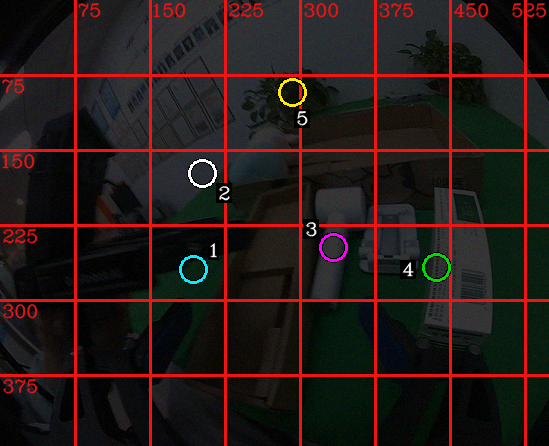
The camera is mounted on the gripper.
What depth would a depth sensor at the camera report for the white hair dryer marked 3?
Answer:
Looks like 9.2 in.
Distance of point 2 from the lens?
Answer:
102.8 in from the camera.
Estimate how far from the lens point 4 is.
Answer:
Looks like 5.9 in.
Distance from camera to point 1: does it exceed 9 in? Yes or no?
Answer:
Yes
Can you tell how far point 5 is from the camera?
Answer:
It's roughly 43.5 in from the lens.
